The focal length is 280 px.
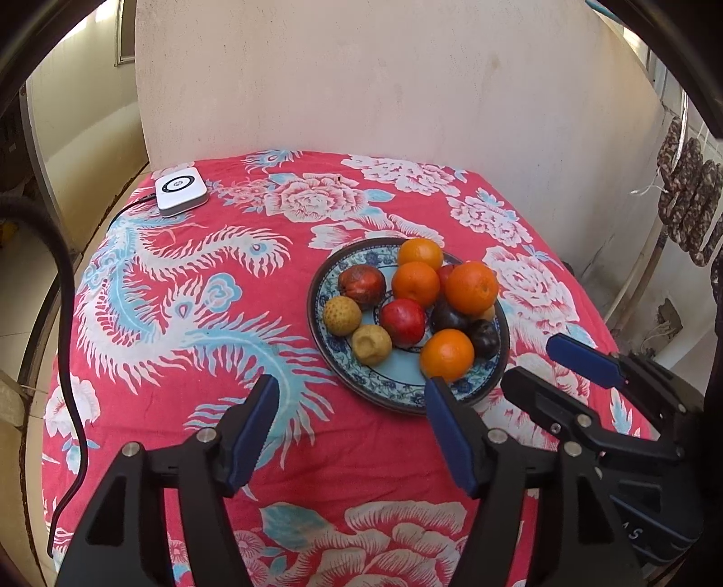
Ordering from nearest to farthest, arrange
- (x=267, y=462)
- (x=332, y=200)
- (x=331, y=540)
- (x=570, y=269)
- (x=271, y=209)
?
(x=331, y=540)
(x=267, y=462)
(x=271, y=209)
(x=332, y=200)
(x=570, y=269)

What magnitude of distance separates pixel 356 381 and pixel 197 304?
12.8 cm

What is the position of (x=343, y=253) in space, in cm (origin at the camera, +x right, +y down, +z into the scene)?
(-0.5, -4.3, 21.1)

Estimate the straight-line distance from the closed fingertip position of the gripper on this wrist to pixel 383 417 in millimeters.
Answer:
39

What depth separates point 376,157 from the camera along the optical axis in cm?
38.7

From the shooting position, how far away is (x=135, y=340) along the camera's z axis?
154 mm

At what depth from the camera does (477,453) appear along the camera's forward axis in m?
0.068

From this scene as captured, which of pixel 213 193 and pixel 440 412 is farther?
pixel 213 193

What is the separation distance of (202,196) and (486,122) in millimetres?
452

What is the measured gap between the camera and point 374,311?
19.4 cm

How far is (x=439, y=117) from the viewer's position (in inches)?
13.48

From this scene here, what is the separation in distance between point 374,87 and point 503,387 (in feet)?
1.292

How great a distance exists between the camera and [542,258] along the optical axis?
0.289 meters

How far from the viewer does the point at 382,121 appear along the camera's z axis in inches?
13.43

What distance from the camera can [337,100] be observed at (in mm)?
304

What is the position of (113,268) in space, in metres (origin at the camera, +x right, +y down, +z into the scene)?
(-0.222, -0.038, 0.188)

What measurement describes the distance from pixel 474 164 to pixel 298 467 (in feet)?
1.703

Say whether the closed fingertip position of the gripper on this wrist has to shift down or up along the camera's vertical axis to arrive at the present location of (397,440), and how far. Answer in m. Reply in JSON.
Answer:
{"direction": "down", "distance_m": 0.040}

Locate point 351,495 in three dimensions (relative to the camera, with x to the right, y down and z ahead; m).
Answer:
(0.001, 0.098, 0.122)

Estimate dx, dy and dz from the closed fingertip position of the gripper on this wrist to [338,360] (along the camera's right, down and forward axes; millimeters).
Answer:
(-6, -5, 30)

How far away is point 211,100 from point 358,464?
42.7 cm

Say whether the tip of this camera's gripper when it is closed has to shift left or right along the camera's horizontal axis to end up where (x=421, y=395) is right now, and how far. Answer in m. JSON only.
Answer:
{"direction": "right", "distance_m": 0.043}

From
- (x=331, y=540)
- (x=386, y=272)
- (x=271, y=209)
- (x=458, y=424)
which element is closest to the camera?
(x=458, y=424)

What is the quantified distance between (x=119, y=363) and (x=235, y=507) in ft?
0.416

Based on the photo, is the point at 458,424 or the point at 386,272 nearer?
the point at 458,424

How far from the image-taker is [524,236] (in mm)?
314

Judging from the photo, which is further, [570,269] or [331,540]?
[570,269]
